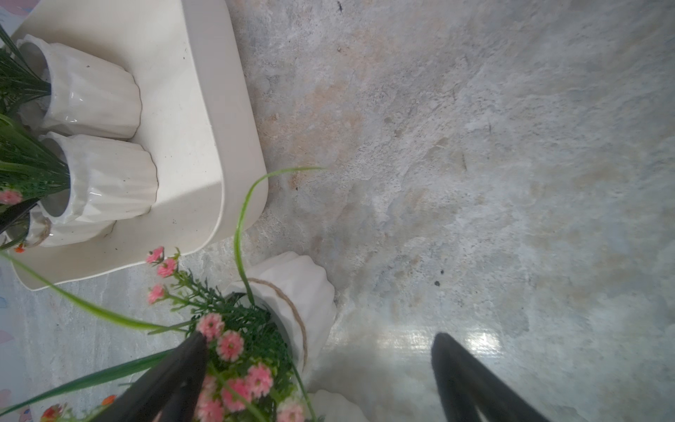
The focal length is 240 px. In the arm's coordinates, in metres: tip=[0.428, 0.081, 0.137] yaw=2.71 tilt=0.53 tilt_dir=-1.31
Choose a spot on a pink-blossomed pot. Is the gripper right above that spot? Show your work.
Pink-blossomed pot: pixel (289, 282)
Where the gripper would land: (375, 262)
Error right in the image ≈ -0.057 m
Error up in the image ≈ -0.006 m
Image right, in the arm's axes = (cos(yaw), sin(yaw)) = (cos(2.71), sin(2.71)) = (-0.908, 0.418)
Image up, in the arm's axes = (-sin(yaw), cos(yaw)) = (-0.418, -0.908)
Move = error right × image right + error up × image up = -0.057 × (-0.908, 0.418) + (-0.006) × (-0.418, -0.908) = (0.054, -0.018) m
Target = tip + move = (0.428, 0.081) + (0.054, -0.018) = (0.482, 0.063) m
Length of the move = √(0.054² + (-0.018)²) = 0.057 m
Lined up (within 0.02 m)? 0.057 ≥ 0.02, so no
